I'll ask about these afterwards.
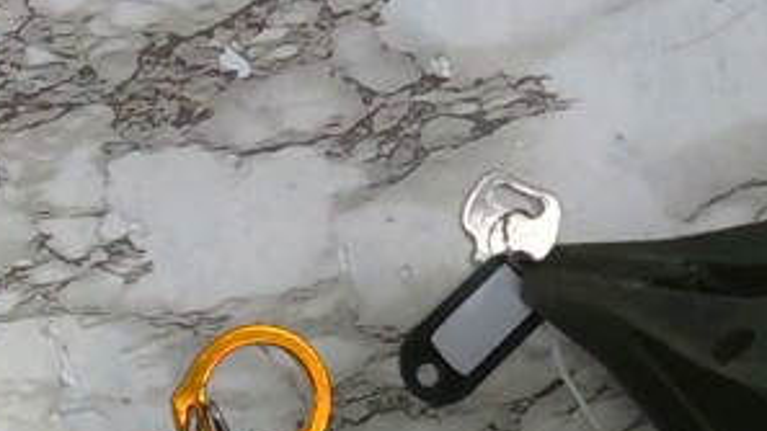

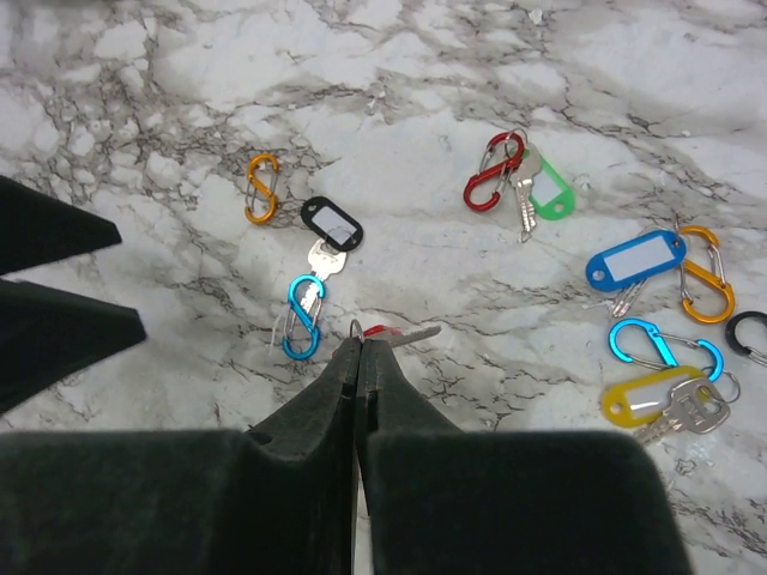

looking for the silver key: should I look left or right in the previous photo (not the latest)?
right
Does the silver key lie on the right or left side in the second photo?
right
